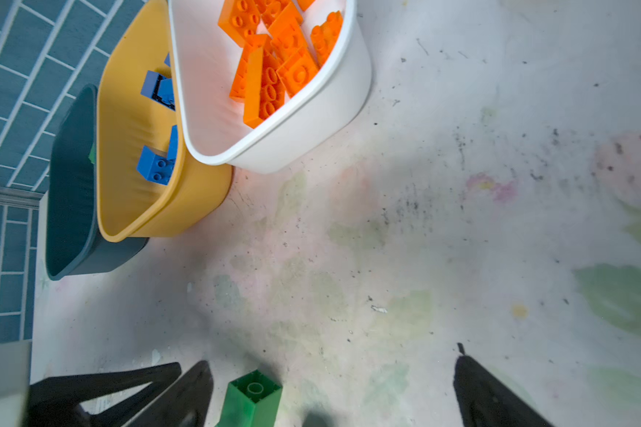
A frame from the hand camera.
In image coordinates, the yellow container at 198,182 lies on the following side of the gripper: left.
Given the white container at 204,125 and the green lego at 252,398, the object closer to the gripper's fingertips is the green lego.
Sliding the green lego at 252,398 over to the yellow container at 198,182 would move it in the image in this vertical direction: up.
